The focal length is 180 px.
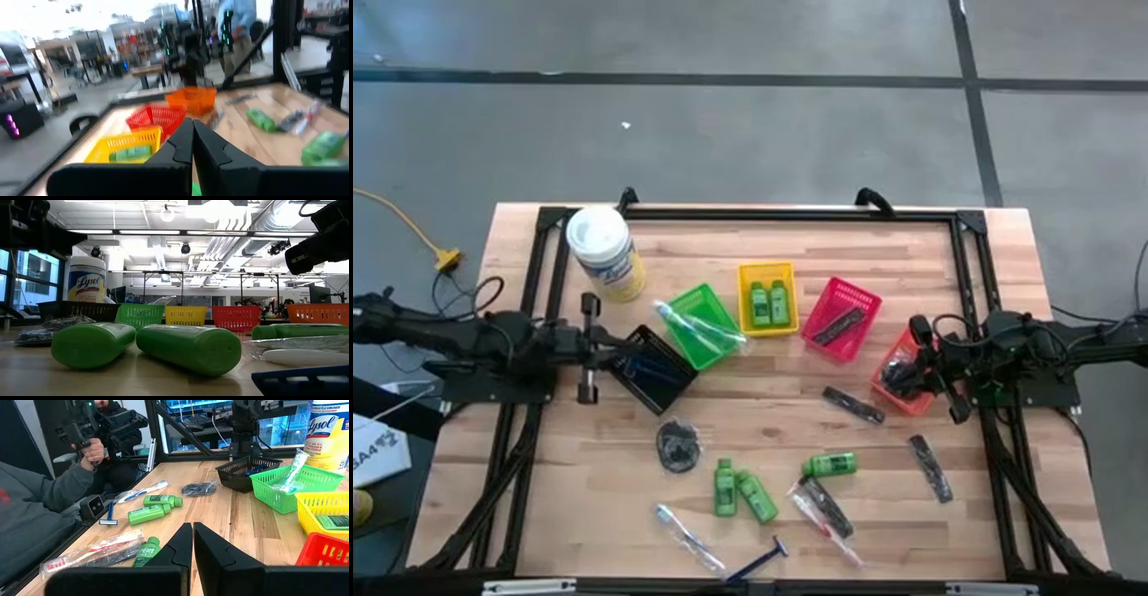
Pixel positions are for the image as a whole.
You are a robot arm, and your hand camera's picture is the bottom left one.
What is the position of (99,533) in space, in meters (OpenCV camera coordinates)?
(-0.176, 0.079, 0.392)

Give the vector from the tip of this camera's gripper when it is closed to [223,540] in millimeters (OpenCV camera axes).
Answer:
(10, 0, -31)

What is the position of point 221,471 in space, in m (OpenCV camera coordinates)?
(0.122, -0.075, 0.497)

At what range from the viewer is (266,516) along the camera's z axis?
37.3 centimetres

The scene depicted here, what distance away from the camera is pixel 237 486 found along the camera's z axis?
472 millimetres

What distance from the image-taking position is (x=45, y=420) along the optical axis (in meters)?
2.175

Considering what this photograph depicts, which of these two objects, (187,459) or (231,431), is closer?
(187,459)

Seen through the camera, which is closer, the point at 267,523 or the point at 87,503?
the point at 267,523

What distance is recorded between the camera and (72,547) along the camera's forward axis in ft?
1.193

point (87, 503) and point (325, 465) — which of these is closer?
point (87, 503)

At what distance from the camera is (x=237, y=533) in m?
0.337

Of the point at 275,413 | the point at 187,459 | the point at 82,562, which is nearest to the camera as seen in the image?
the point at 82,562

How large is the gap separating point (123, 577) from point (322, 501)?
1.315 ft

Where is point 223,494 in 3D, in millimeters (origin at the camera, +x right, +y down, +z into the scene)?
(125, -11, 480)

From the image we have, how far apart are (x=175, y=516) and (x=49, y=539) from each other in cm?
44.4

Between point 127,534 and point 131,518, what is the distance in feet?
0.153

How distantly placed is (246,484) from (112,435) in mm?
677

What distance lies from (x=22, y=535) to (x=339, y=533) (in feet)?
2.305

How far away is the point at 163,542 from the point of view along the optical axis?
343 millimetres

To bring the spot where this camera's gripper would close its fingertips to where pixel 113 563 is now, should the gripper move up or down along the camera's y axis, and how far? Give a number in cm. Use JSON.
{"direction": "down", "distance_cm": 9.6}

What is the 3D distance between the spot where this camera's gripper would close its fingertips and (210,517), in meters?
0.292

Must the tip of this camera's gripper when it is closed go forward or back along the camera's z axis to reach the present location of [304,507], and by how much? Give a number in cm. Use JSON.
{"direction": "forward", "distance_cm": 18.5}

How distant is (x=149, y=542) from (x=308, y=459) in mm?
509

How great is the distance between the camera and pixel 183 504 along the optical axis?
459mm

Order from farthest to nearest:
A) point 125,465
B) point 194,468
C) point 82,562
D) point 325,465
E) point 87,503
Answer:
point 125,465, point 194,468, point 325,465, point 87,503, point 82,562

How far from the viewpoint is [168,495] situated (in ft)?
1.496

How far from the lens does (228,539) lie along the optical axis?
12.99 inches
